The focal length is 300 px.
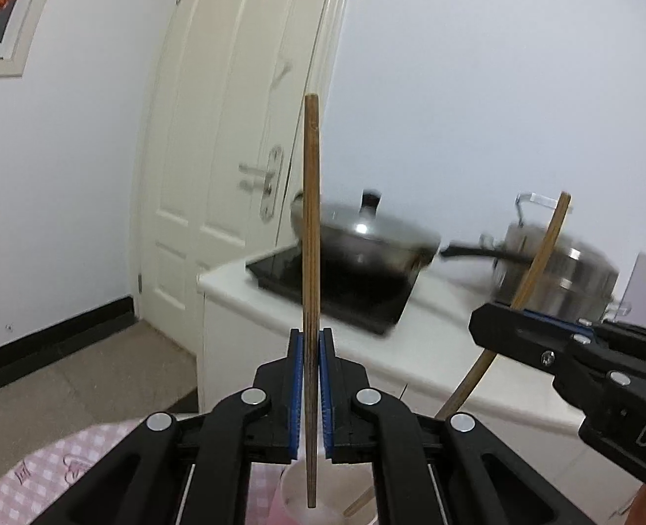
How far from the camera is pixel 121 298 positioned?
1.441m

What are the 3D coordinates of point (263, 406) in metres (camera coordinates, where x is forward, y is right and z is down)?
(0.074, -0.016, 0.038)

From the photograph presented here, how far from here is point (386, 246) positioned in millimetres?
493

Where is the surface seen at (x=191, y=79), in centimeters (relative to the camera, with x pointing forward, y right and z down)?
(101.8, -54.3, -76.4)

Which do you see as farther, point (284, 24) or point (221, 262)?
point (221, 262)

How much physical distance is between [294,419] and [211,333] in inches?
20.11

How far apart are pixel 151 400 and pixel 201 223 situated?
778 mm

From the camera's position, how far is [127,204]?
4.320 feet

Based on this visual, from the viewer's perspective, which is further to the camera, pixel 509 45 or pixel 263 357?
pixel 509 45

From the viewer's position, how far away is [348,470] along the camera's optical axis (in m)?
0.207

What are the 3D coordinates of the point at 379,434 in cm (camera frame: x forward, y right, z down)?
(6.5, 1.4, 4.2)

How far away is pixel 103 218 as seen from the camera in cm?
120.6

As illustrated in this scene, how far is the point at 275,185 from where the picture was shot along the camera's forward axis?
96.2 cm

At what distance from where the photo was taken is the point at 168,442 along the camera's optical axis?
0.183 feet

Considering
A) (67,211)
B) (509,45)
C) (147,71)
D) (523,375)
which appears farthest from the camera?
(147,71)

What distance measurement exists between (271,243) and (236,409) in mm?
972

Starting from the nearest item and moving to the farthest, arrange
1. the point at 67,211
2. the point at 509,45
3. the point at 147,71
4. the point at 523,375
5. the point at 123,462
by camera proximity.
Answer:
1. the point at 123,462
2. the point at 523,375
3. the point at 509,45
4. the point at 67,211
5. the point at 147,71

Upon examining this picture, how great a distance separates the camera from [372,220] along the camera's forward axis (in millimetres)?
619

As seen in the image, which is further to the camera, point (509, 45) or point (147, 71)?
point (147, 71)

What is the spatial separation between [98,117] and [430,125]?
1360mm

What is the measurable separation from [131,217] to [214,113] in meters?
0.761

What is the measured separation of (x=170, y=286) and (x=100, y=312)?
0.495 meters

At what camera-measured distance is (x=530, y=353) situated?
0.085 metres
